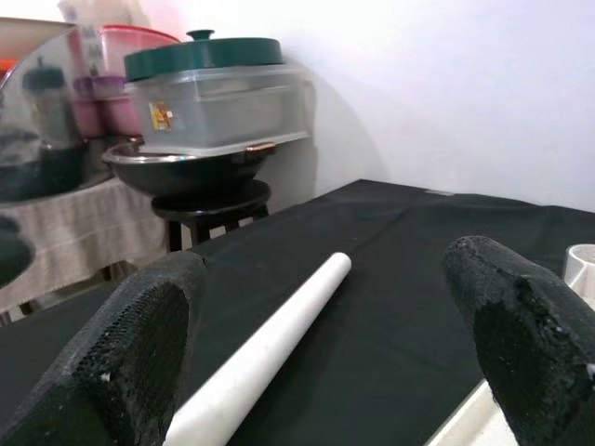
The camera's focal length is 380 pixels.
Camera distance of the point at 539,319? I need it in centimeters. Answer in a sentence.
In this image, the depth of the point at 539,319 is roughly 6.5 centimetres.
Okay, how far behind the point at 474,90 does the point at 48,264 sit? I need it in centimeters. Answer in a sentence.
The distance from the camera to the point at 48,264 exceeds that to the point at 474,90 by 22.8 centimetres.
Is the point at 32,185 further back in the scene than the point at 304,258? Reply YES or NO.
YES
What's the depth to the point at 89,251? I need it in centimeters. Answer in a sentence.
From where the picture was taken, the point at 89,251 is about 88.8 centimetres away.
